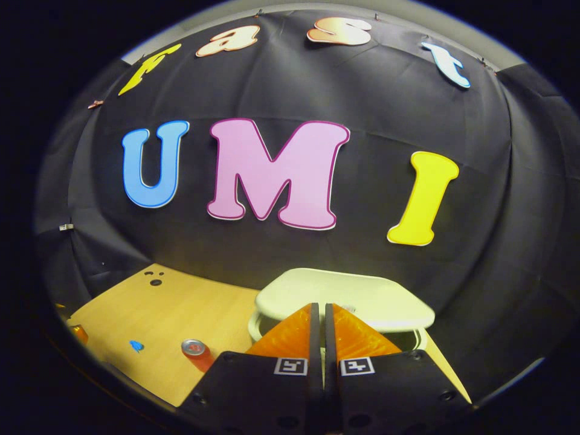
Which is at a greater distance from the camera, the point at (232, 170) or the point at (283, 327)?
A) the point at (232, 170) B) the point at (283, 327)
A
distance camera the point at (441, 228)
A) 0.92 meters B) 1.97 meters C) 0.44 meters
C
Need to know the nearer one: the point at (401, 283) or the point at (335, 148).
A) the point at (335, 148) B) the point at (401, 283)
A
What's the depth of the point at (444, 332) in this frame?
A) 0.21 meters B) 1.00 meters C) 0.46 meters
C
